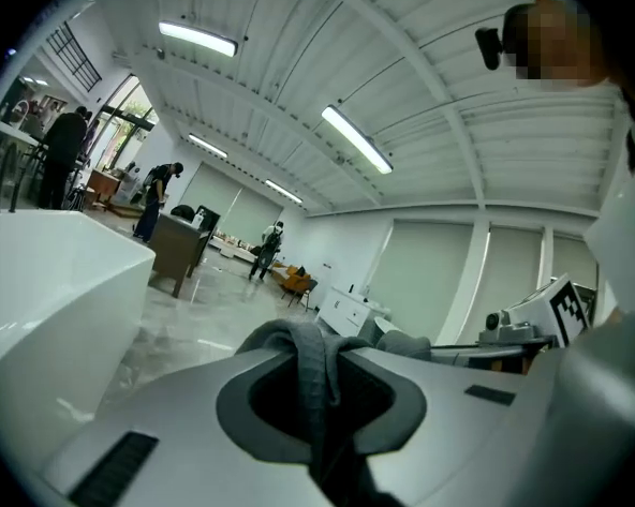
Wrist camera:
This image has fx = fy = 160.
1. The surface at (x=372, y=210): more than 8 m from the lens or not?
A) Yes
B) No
B) No
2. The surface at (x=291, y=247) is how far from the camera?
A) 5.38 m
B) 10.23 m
A) 5.38 m
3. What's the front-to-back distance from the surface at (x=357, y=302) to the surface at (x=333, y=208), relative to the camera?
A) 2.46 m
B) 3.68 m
A) 2.46 m
